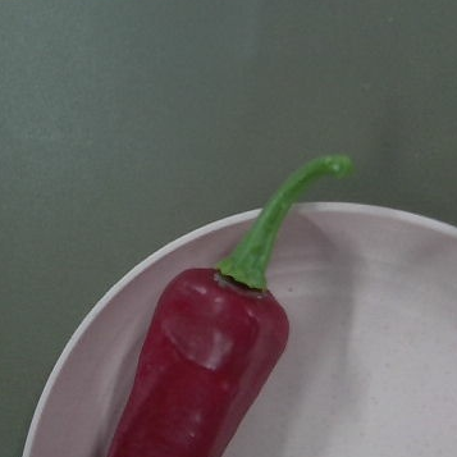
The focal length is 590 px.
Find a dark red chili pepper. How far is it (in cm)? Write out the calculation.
Position in the image: (216, 337)
Endpoints: (157, 303), (283, 349)
Apparent span = sqrt((283 - 157)^2 + (349 - 303)^2) = 134 px
True span ≈ 4.5 cm
Distance from the camera = focal length * true span / apparent span = 590 * 4.5 / 134 = 19.8 cm
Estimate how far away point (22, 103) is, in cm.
27.9
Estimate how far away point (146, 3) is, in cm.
26.8
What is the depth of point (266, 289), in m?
0.201
